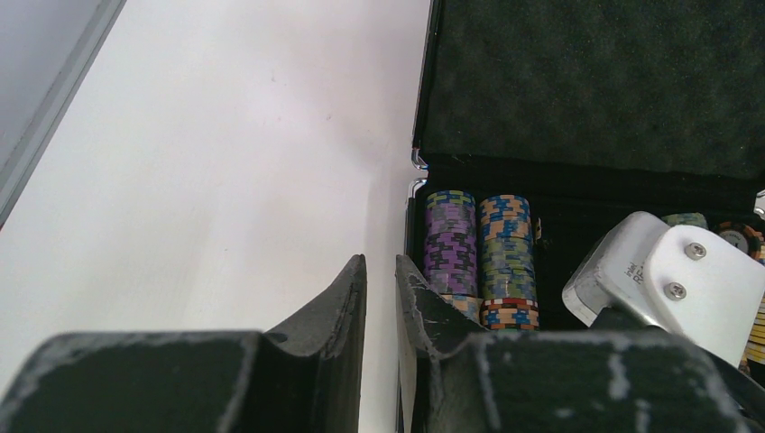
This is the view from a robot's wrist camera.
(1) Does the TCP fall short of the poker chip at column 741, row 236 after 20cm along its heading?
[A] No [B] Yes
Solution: [A]
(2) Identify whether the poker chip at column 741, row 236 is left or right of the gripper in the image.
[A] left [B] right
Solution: [B]
